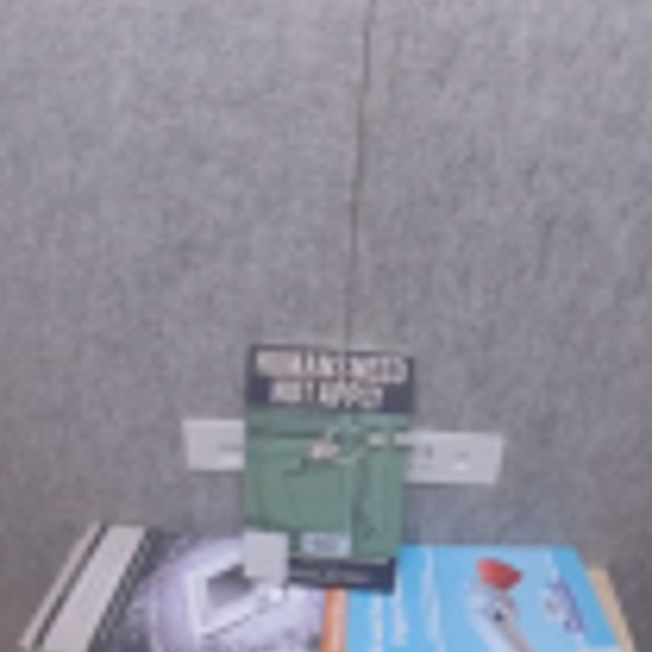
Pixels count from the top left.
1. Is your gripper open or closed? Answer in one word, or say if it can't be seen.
Unseen
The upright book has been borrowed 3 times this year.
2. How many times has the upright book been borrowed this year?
3 times
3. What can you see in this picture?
A green and dark-covered book stands upright against a grey wall with white socket plates behind it, above two more books or magazines lying at the bottom of the view.
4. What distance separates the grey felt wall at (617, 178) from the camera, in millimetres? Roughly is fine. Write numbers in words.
Four hundred thirteen millimetres
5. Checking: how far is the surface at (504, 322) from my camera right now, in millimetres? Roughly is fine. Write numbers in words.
Four hundred fifty millimetres
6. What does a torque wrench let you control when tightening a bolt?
The tightening torque applied
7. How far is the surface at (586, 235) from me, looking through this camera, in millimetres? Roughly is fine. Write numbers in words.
Four hundred twenty-seven millimetres
